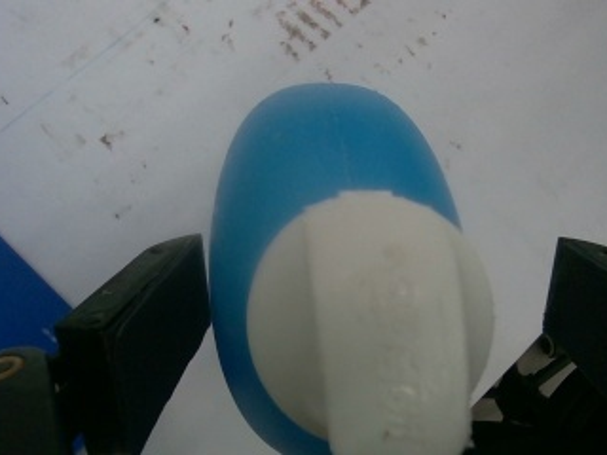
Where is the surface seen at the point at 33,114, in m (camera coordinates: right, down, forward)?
(-0.149, -0.062, 0.239)

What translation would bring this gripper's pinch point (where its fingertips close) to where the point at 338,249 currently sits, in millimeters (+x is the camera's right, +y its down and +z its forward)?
(-14, -5, -63)

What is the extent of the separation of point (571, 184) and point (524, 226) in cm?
4.3

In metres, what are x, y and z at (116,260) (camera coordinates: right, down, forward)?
(-0.103, 0.018, 0.236)

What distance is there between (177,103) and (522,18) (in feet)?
0.730

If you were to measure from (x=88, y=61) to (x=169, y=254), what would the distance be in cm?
20.3

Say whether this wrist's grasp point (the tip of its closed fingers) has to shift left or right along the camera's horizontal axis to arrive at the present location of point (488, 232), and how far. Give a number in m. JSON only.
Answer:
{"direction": "right", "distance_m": 0.096}

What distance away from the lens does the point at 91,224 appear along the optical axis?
0.775 ft

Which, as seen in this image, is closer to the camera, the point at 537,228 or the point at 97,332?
the point at 97,332

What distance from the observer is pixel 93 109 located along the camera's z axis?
240 mm

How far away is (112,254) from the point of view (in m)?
0.236

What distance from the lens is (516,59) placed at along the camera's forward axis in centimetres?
25.2

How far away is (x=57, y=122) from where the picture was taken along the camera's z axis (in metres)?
0.239

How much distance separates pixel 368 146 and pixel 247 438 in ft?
0.705

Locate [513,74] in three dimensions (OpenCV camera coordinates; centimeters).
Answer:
(13.4, -9.7, 25.1)

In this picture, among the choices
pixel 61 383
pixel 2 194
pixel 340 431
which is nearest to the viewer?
pixel 340 431

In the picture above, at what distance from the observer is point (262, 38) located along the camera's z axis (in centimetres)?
24.5

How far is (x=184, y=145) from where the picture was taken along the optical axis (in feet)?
0.789

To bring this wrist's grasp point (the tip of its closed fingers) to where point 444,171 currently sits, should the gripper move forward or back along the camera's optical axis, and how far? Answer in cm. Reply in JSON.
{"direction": "forward", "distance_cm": 13.4}

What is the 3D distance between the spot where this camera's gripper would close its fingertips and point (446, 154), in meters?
0.161

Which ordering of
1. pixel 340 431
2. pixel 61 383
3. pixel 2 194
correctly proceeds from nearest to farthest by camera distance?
pixel 340 431
pixel 61 383
pixel 2 194

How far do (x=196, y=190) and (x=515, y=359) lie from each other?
0.711 ft

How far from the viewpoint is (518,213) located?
247 mm

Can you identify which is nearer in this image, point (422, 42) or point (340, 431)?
point (340, 431)

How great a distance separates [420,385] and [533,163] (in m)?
0.253

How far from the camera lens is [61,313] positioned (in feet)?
0.719

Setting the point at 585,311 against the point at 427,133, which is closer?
the point at 585,311
